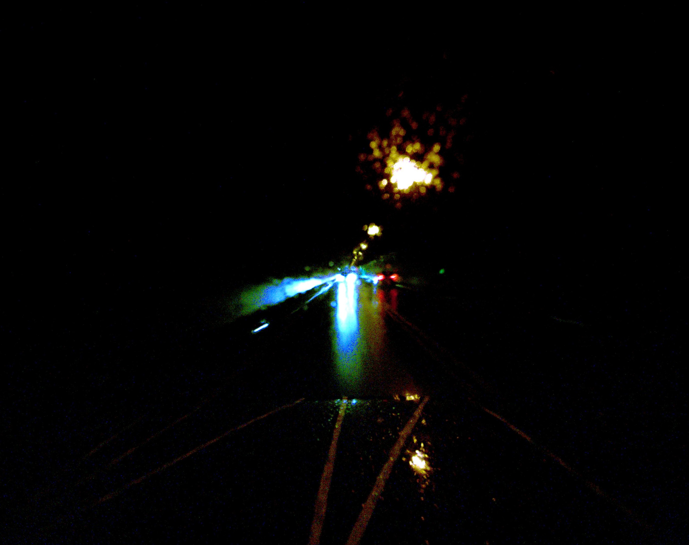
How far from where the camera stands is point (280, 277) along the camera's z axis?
12.8 meters

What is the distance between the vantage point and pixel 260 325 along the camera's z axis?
7.28 metres

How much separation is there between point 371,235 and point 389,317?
48.2ft

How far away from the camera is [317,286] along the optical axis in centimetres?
2581

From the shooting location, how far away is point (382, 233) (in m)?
23.1

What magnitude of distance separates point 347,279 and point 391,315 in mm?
28311

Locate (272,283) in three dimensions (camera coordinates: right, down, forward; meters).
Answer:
(-3.40, 0.37, 11.26)

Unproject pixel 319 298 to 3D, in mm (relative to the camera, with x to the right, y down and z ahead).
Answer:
(-1731, 1500, 15626)

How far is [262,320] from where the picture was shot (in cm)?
801

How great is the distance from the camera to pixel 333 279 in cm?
5105

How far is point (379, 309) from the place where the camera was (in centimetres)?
1025

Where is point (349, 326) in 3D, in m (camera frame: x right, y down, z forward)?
(0.12, 1.56, 7.42)

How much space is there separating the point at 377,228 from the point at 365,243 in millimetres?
8587

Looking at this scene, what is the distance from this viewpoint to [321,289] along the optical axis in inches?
857

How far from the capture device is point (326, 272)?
3975 centimetres
